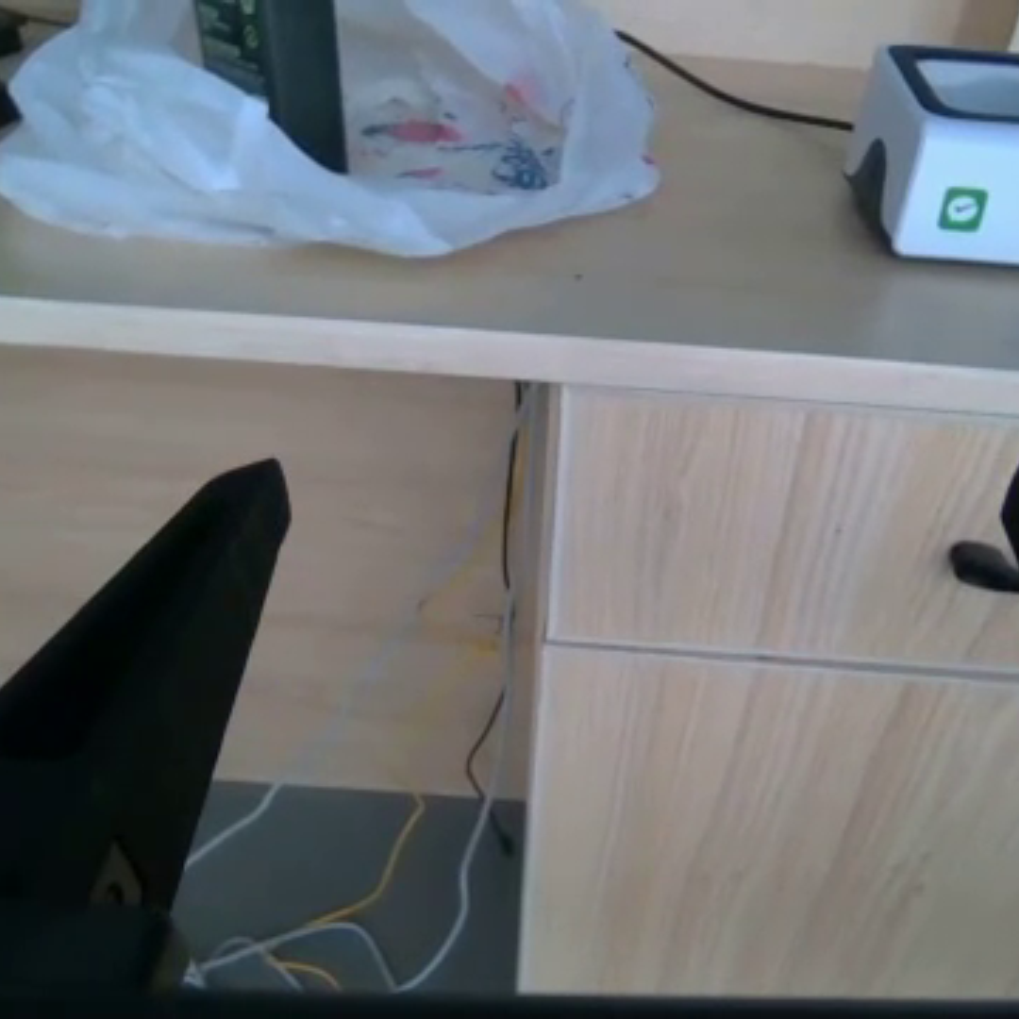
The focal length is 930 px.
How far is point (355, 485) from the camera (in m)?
0.915
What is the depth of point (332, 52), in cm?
39.5
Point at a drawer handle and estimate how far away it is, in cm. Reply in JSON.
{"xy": [986, 570], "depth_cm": 37.3}
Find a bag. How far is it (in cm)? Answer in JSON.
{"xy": [502, 108], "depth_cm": 49.6}
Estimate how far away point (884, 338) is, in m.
0.341
